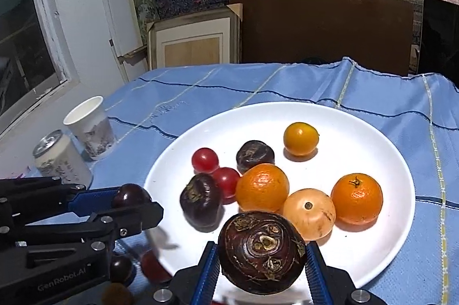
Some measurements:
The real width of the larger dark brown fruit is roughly 3.9 cm.
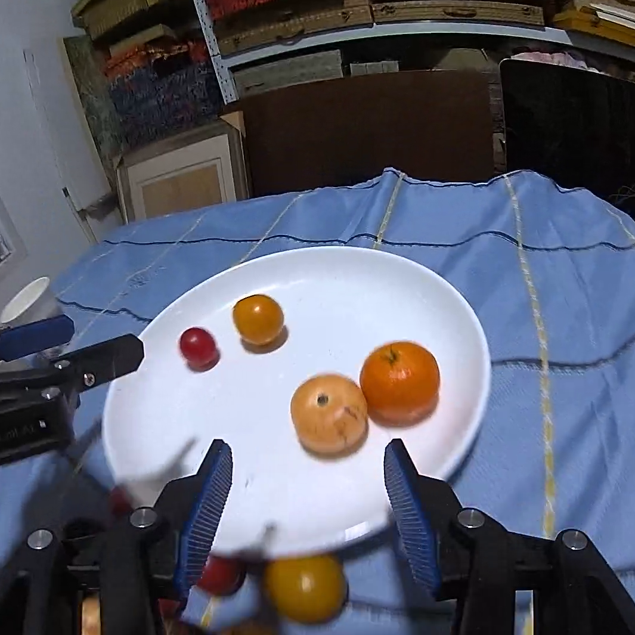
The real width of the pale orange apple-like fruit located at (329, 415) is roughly 4.1 cm.
